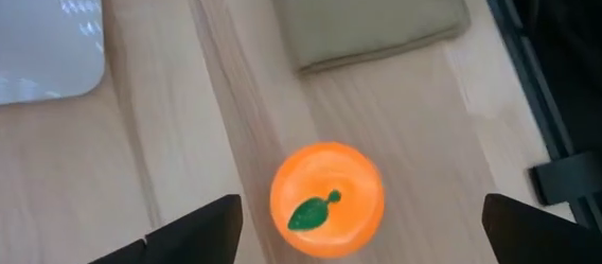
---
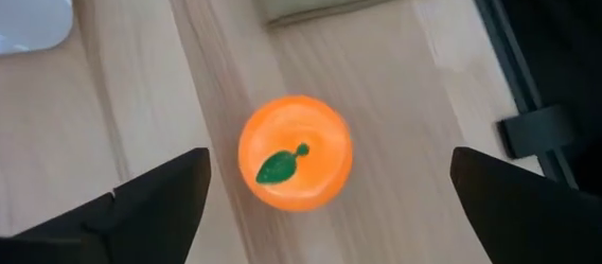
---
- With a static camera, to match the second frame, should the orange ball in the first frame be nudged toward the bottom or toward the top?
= toward the top
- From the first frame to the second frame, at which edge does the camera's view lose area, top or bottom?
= top
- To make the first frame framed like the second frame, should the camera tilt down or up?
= down
